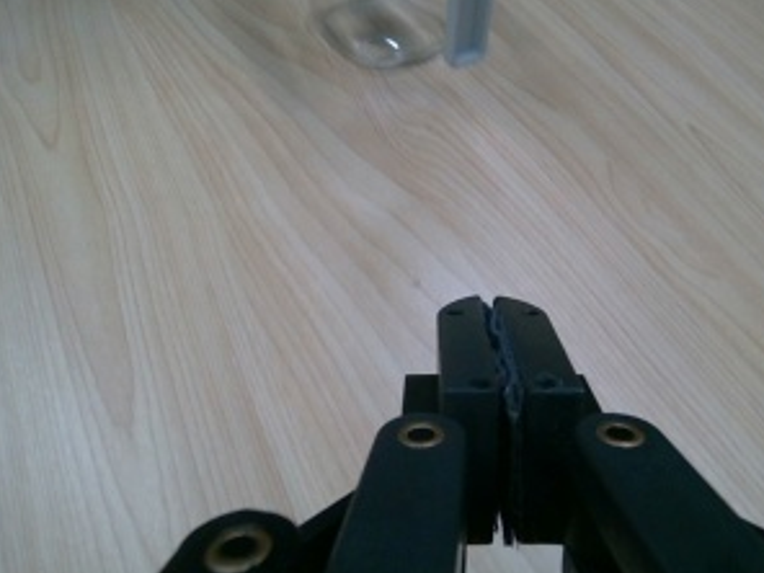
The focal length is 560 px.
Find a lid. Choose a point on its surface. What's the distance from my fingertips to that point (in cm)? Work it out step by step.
Where the fingertips would meet: at (484, 347), depth ≈ 11.2 cm
Lid: at (468, 27), depth ≈ 26.4 cm
Ahead = object depth − fingertip depth = 26.4 − 11.2 = 15.2 cm
Right of the fingertips ≈ 0.5 cm
Down from the fingertips ≈ -14.0 cm
Straight-line distance = √(ahead² + right² + down²) = √(15.2² + 0.5² + (-14.0)²) = 20.7 cm
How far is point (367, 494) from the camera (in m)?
0.06
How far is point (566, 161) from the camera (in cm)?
27.5
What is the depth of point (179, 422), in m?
0.19
